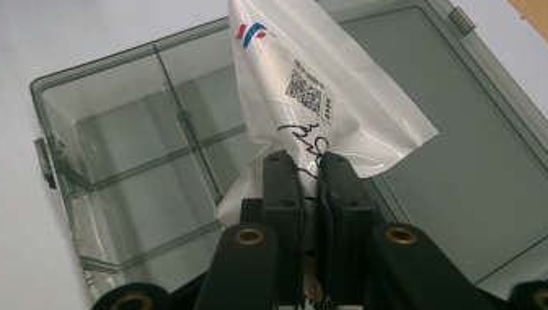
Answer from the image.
<question>What is the distance between the box at (129,147) and the white plastic pouch at (310,98), measured point to point, in mm?</question>
<answer>around 158 mm</answer>
<question>Is the spot at (80,111) further away from the camera than the white plastic pouch at (310,98)?</question>
<answer>yes</answer>
<question>what is distance of the spot at (67,10) to the camera
[mm]</question>
<answer>around 245 mm</answer>
<question>Estimate depth: the spot at (212,48). [mm]</question>
<answer>around 216 mm</answer>
<question>Need depth of the box at (129,147) from the camera. [mm]</question>
<answer>around 209 mm</answer>
<question>the spot at (145,35) vs the spot at (327,103), which is further away</question>
<answer>the spot at (145,35)</answer>
